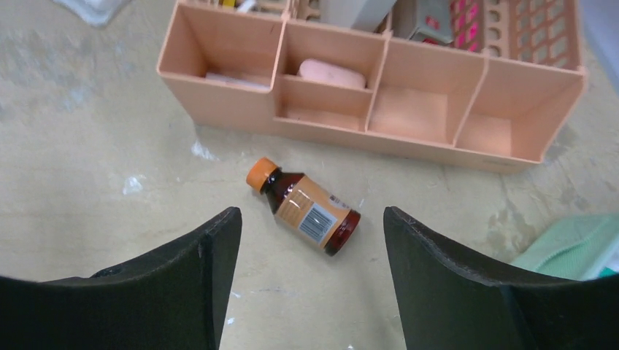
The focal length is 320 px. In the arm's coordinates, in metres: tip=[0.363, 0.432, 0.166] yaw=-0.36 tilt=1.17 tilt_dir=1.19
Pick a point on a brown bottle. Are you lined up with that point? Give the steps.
Brown bottle: pixel (310, 209)
Where the gripper would land if lowered vertically: (303, 236)
Offset right in the image ≈ 0.005 m
Offset up in the image ≈ 0.020 m
Image right, in the arm's axes = (cos(yaw), sin(yaw)) = (cos(-0.36), sin(-0.36)) = (0.936, -0.352)
Image up, in the arm's axes = (-sin(yaw), cos(yaw)) = (0.352, 0.936)
Move = offset right × image right + offset up × image up = 0.005 × (0.936, -0.352) + 0.020 × (0.352, 0.936) = (0.012, 0.017) m
Target = tip + move = (0.363, 0.432) + (0.012, 0.017) = (0.375, 0.449) m
Distance to move = √(0.012² + 0.017²) = 0.021 m
Lined up (within 0.02 m)? 0.021 ≥ 0.02, so no
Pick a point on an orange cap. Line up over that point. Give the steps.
Orange cap: pixel (265, 167)
Where the gripper would land if lowered vertically: (303, 236)
Offset right in the image ≈ -0.033 m
Offset up in the image ≈ 0.057 m
Image right, in the arm's axes = (cos(yaw), sin(yaw)) = (cos(-0.36), sin(-0.36)) = (0.936, -0.352)
Image up, in the arm's axes = (-sin(yaw), cos(yaw)) = (0.352, 0.936)
Move = offset right × image right + offset up × image up = -0.033 × (0.936, -0.352) + 0.057 × (0.352, 0.936) = (-0.011, 0.065) m
Target = tip + move = (0.363, 0.432) + (-0.011, 0.065) = (0.352, 0.497) m
Distance to move = √((-0.011)² + 0.065²) = 0.066 m
Lined up before moving (within 0.02 m)? 0.066 ≥ 0.02, so no
